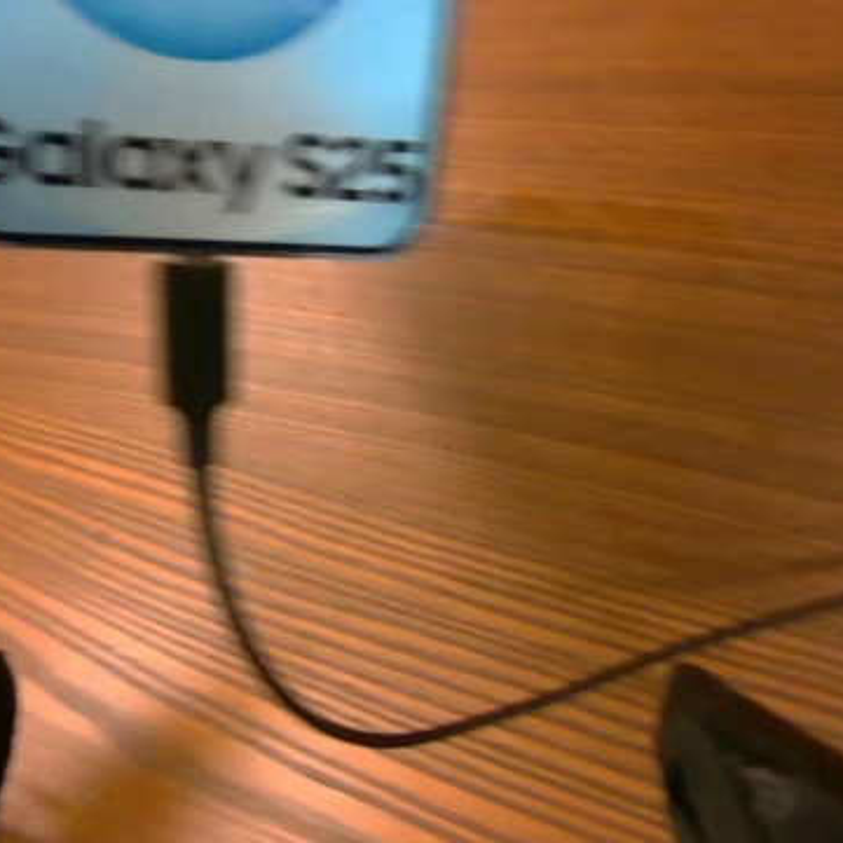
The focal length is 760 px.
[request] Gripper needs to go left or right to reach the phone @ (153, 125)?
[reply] It's left for the phone @ (153, 125).
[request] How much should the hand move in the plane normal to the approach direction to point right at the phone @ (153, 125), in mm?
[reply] Move the gripper 24mm left and 65mm up.
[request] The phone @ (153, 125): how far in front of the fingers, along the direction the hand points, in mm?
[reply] About 33mm, forward only.
